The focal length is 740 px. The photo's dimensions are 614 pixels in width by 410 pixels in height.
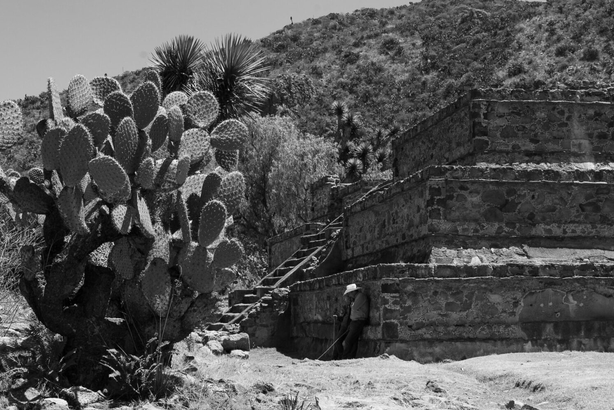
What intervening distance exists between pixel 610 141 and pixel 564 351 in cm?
468

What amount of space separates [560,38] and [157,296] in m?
44.2

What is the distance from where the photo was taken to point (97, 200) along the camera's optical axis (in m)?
6.96

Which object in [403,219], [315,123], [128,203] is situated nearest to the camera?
[128,203]

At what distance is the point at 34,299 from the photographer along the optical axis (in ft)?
21.6

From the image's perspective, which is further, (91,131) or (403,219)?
(403,219)

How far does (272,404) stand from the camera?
20.8 ft

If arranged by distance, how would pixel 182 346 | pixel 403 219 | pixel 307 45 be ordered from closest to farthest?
pixel 182 346, pixel 403 219, pixel 307 45

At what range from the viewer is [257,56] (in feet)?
80.0

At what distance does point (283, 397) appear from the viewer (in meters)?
6.47

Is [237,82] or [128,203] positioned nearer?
[128,203]

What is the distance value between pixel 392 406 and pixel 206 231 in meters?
2.22

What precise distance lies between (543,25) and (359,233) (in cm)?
4010

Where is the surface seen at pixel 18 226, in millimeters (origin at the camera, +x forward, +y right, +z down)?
(9538, -3722, 282)

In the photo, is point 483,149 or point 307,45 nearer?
point 483,149

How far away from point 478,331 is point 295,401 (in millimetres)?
4698

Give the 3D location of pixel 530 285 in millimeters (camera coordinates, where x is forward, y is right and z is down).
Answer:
(9982, 3023, 1082)

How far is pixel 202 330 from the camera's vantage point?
12.9 metres

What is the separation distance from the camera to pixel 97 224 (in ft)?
21.5

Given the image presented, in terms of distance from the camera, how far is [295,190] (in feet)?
88.7

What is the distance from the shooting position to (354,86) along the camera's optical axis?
52.3 meters

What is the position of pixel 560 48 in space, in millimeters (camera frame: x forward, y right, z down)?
(44234, 15159, -9341)

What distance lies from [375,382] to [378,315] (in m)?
2.51
